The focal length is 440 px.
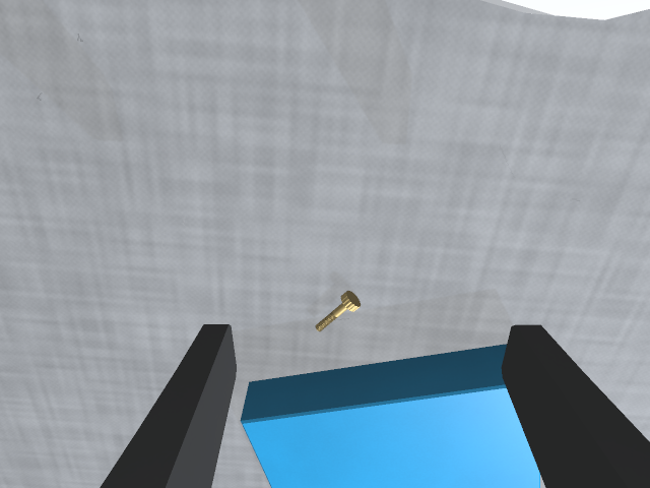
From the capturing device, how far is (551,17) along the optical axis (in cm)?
11.4

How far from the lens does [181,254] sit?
152mm

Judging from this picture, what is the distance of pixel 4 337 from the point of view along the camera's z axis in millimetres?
172

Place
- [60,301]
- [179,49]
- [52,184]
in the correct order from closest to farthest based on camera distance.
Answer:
[179,49]
[52,184]
[60,301]

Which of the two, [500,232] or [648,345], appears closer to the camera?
[500,232]

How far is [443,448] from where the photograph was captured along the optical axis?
16.7 centimetres

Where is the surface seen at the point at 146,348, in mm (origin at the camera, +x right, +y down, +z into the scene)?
(-70, 41, 173)

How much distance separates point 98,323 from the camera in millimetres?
168

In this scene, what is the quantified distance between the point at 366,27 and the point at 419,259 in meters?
0.074

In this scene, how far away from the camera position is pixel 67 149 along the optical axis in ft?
0.442

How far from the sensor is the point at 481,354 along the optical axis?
0.165 metres

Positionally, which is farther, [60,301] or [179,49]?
[60,301]

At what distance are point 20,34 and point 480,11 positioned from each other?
0.122 metres

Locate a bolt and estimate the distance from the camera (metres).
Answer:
(346, 303), 0.152 metres

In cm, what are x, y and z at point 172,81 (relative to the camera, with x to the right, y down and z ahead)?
(-4.3, -4.6, 12.4)

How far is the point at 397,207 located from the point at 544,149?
0.046 meters

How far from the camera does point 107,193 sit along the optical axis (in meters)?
0.142

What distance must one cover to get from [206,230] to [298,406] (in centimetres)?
7.2
